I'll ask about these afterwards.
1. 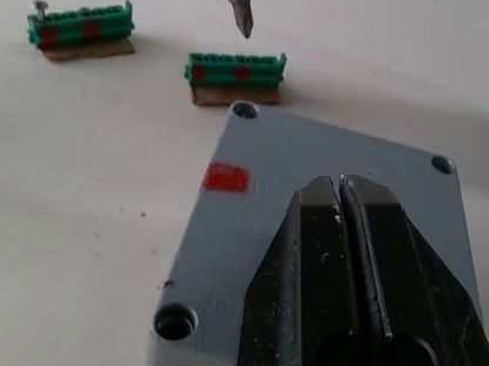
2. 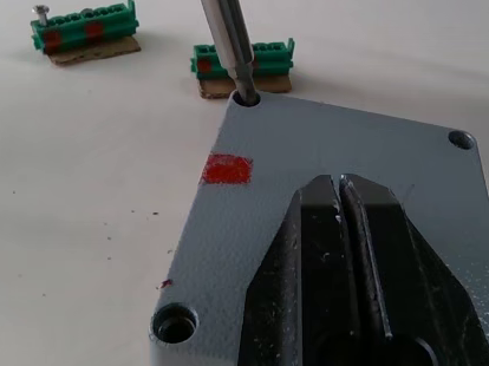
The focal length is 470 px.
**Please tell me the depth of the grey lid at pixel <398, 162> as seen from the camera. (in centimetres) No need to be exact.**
12 cm

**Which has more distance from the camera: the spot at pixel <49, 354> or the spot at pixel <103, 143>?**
the spot at pixel <103, 143>

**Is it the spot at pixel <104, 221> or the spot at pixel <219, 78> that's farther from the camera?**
the spot at pixel <219, 78>

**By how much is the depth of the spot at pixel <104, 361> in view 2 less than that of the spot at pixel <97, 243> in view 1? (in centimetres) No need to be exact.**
3 cm

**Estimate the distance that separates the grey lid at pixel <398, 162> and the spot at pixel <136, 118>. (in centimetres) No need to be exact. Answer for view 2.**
13 cm

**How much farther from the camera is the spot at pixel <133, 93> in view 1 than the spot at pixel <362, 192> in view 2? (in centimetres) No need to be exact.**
13 cm

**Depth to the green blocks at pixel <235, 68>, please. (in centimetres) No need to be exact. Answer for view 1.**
22 cm

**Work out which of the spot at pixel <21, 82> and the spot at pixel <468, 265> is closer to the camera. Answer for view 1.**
the spot at pixel <468, 265>

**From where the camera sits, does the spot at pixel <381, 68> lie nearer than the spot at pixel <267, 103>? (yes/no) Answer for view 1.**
no

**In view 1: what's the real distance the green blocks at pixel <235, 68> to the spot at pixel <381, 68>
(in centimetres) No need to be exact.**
10 cm

